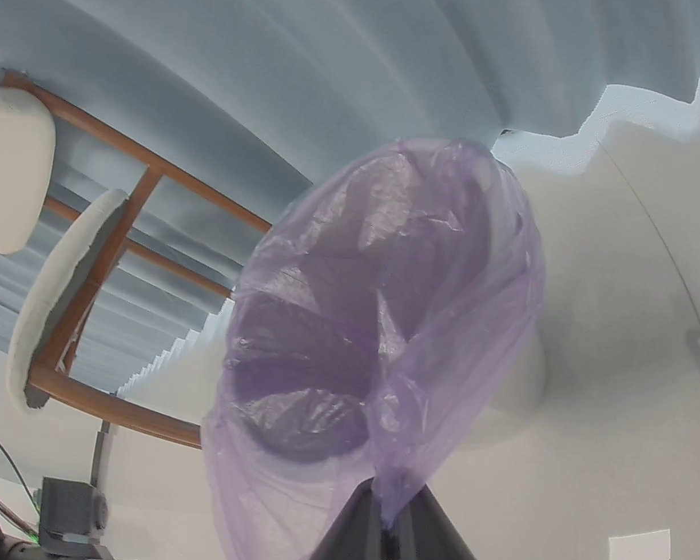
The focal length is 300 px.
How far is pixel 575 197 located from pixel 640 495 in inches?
14.38

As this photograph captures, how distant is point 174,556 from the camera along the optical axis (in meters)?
0.59

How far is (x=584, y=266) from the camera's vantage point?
11.24 inches

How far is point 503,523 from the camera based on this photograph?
203mm

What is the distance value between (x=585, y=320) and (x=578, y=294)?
0.108 feet

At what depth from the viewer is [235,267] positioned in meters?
0.78

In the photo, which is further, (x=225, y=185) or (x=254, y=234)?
(x=254, y=234)

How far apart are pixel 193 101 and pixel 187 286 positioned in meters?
0.51

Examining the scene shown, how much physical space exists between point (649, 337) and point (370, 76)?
1.431ft

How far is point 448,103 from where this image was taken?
365 mm

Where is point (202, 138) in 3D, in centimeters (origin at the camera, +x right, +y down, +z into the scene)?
(-25.8, -24.8, 48.0)

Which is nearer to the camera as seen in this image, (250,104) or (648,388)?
(648,388)

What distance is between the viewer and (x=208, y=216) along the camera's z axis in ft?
2.13

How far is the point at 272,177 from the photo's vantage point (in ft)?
1.85

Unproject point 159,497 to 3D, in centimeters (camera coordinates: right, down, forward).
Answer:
(-69.0, 70.2, 76.9)

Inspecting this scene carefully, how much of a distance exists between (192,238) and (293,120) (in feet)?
1.39

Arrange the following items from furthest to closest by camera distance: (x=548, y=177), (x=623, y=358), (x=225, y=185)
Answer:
(x=225, y=185) → (x=548, y=177) → (x=623, y=358)

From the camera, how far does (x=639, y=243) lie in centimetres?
24.6

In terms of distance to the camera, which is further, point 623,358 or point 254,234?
point 254,234

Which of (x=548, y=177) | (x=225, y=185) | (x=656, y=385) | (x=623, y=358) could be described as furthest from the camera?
(x=225, y=185)

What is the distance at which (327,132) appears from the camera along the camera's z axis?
0.46 metres

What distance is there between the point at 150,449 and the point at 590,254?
1482 mm

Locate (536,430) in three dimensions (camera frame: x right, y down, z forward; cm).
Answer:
(19.0, 15.1, 23.9)
